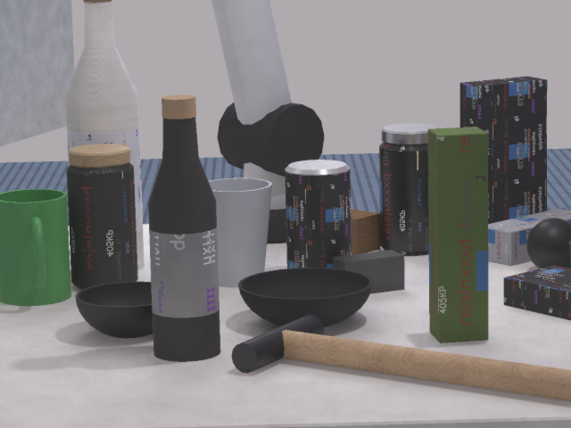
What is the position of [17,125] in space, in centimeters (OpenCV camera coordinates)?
(-94.0, -31.1, 696.5)

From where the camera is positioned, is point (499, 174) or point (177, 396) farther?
point (499, 174)

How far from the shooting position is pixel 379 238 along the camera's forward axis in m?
2.176

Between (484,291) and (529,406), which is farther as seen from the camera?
(484,291)

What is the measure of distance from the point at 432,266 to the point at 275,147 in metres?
0.433

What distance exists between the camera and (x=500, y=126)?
2191mm

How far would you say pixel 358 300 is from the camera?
6.022ft

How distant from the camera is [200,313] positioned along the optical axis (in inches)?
68.71

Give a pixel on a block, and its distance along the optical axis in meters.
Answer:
(376, 268), 1.977 meters

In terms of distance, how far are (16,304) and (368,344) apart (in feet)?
1.409

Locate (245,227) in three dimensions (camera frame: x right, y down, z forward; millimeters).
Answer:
(-40, 14, 2000)

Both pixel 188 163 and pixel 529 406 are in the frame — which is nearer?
pixel 529 406

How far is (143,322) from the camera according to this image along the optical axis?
180.9 centimetres

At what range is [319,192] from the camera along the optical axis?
1982mm

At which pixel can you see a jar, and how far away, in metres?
(102, 215), 1.991 metres

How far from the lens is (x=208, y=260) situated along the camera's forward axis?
1.742 metres

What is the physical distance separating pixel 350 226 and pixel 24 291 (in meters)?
0.333

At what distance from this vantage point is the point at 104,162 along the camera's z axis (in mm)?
1984

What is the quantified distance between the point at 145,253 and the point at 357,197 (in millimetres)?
3664
